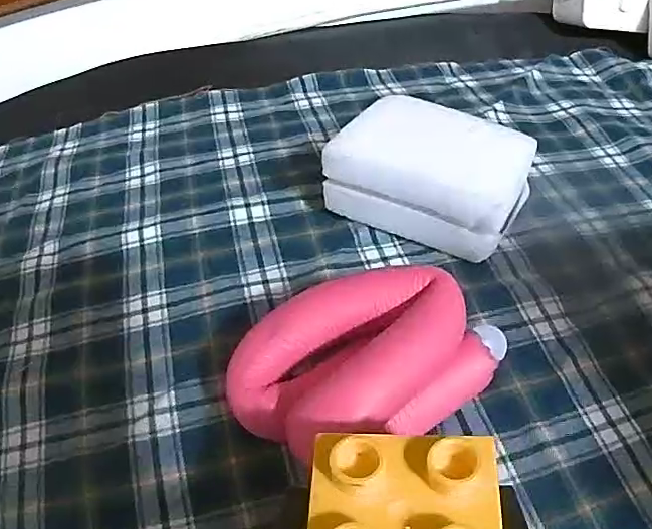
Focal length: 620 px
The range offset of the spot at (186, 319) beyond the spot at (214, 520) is 48 millimetres.
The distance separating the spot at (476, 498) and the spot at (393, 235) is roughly 122 millimetres.
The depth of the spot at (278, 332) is 144 millimetres.
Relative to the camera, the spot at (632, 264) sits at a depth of 190 millimetres.
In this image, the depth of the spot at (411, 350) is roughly 132 millimetres.
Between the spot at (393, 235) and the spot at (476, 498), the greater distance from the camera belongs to the spot at (393, 235).
